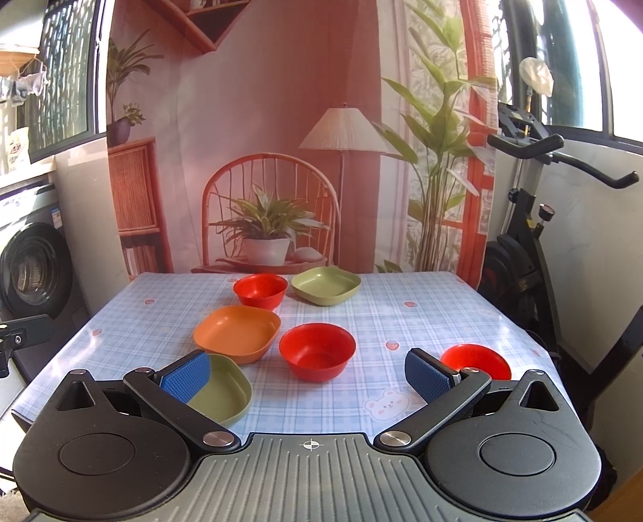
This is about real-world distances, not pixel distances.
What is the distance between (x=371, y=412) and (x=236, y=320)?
0.319 metres

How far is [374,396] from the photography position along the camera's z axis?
16.25 inches

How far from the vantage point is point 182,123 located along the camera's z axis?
0.726 meters

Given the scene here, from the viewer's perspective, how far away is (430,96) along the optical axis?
0.694 metres

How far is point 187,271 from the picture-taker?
0.939 meters

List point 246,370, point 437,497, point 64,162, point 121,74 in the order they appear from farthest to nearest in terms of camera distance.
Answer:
1. point 64,162
2. point 121,74
3. point 246,370
4. point 437,497

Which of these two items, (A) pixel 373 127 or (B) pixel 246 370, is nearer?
(B) pixel 246 370

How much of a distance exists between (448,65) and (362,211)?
0.544m

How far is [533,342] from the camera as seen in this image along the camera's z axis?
1.726 ft

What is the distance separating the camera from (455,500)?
38mm

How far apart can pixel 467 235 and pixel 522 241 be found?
0.676 feet

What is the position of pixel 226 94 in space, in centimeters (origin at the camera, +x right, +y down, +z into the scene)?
(-23.3, -51.8, 69.6)

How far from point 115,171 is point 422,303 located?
0.986 m

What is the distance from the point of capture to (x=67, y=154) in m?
1.067

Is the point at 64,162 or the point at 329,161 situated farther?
the point at 64,162

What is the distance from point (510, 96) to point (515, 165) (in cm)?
41.6

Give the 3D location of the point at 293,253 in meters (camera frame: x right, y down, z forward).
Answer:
(-0.053, -0.086, 0.913)

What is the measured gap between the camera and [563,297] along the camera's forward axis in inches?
33.66

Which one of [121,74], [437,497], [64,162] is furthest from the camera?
[64,162]

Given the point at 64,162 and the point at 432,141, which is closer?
the point at 432,141

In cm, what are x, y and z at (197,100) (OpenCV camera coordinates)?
(-32.1, -51.3, 69.9)

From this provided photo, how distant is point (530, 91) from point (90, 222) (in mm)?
2292

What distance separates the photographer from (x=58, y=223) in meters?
1.154
